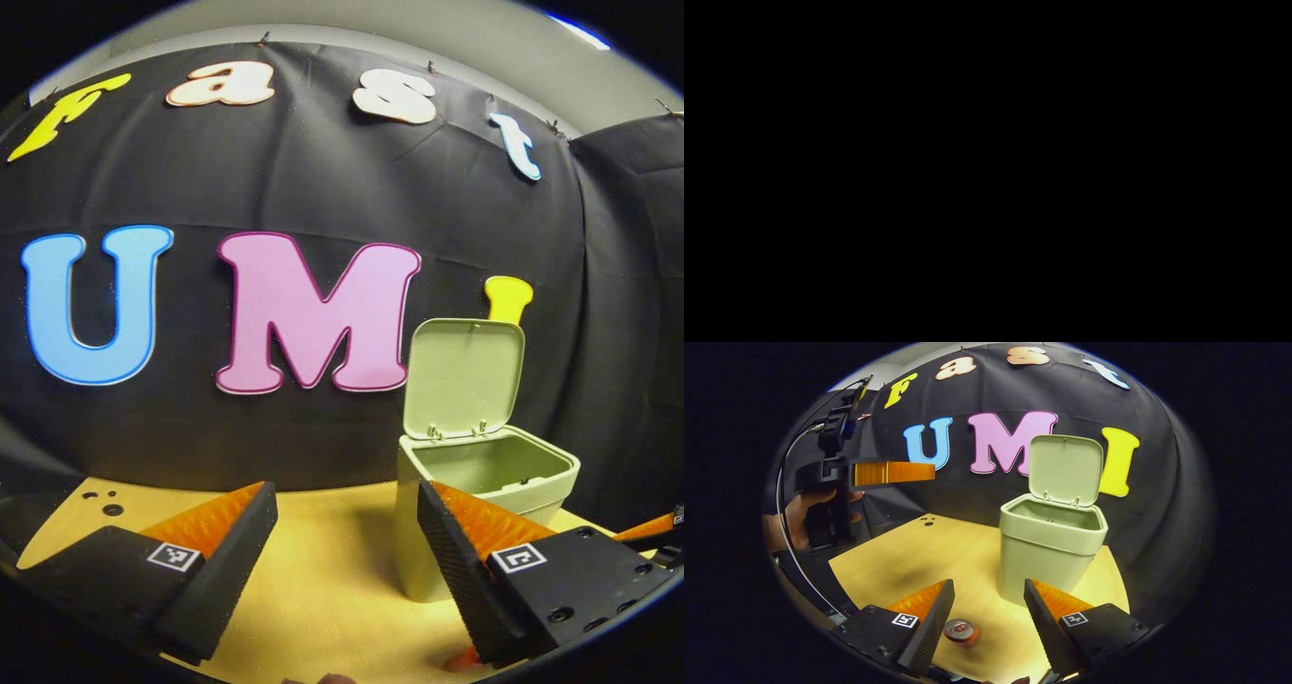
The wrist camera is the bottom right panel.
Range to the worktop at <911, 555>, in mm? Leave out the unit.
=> 571
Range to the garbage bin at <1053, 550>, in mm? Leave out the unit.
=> 246
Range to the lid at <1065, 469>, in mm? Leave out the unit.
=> 341
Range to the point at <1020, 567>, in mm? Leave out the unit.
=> 304
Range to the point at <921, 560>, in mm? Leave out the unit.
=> 546
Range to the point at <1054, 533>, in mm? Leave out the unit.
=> 233
